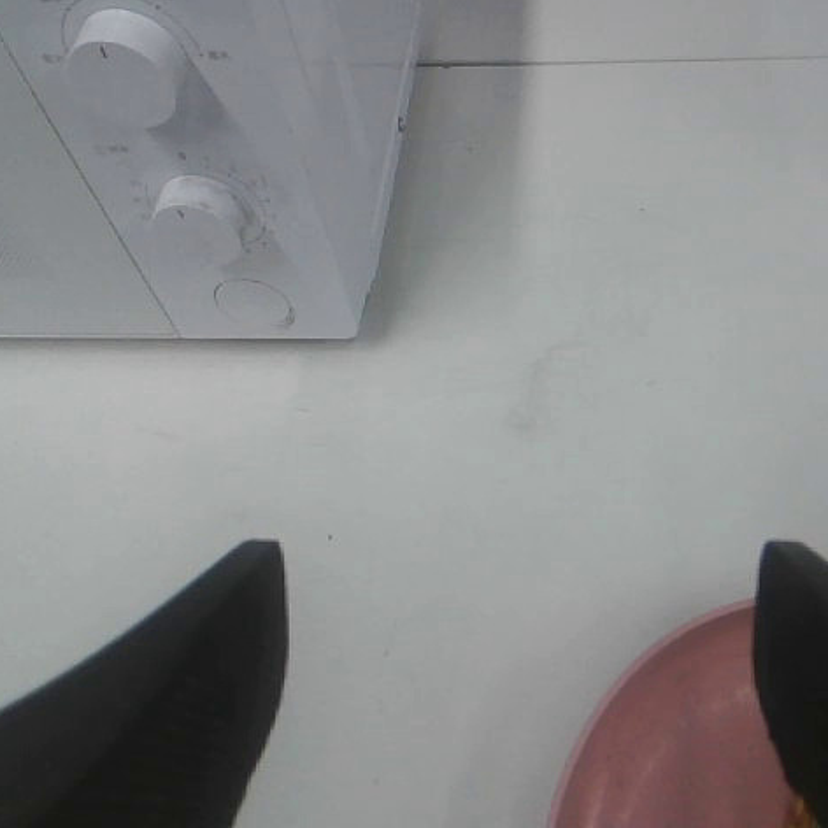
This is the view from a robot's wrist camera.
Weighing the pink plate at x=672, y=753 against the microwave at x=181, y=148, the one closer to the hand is the pink plate.
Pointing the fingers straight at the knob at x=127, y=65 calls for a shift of 12.9 centimeters to the left and 6.3 centimeters up.
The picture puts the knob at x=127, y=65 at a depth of 29.7 centimeters.
